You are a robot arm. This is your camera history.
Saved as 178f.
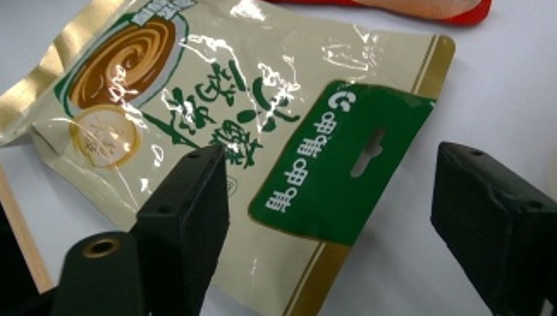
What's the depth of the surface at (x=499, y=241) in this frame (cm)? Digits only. 7.0
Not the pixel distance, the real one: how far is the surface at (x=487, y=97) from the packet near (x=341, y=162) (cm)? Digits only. 7.1
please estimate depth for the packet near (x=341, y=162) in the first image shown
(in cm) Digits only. 13.4
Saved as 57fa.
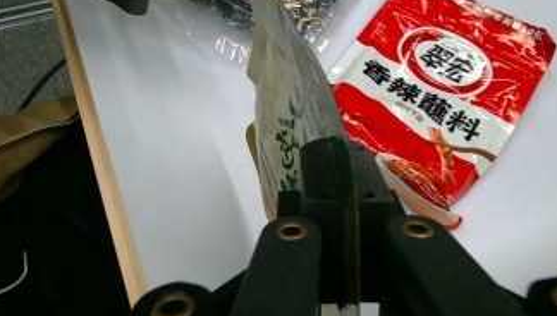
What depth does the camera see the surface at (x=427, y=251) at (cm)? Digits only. 6.3
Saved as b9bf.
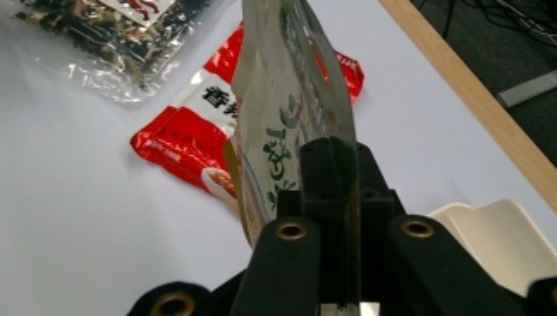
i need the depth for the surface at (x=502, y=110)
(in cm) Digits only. 47.9
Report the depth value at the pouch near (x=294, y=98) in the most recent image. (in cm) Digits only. 11.6
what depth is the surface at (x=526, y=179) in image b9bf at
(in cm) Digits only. 43.7
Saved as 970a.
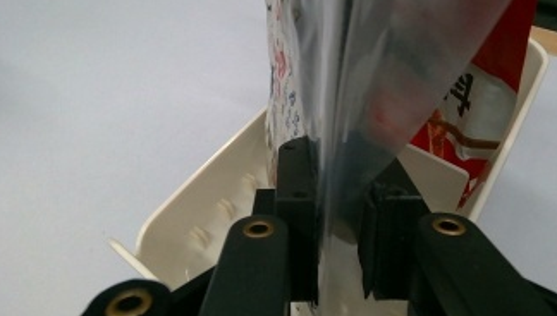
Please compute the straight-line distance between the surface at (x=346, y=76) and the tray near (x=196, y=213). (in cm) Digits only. 18.4
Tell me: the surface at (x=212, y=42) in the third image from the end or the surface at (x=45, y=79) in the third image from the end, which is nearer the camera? surface at (x=212, y=42) in the third image from the end
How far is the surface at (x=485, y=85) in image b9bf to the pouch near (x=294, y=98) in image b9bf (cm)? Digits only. 159.3
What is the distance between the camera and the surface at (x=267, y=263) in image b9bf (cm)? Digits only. 6.2
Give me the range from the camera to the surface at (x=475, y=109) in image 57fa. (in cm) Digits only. 30.6
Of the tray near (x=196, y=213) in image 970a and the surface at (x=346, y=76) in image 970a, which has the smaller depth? surface at (x=346, y=76) in image 970a
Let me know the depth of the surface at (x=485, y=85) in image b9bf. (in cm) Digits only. 144.6
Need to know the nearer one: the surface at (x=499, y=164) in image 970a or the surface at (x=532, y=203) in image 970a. surface at (x=499, y=164) in image 970a
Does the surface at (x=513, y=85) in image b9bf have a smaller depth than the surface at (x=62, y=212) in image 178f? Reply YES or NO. NO
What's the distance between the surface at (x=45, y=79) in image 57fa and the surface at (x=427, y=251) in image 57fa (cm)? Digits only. 127.6
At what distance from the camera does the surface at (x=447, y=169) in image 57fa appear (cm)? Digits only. 27.4
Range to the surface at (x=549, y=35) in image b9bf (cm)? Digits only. 164.1
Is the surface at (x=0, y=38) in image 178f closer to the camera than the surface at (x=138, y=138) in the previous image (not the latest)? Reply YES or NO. YES
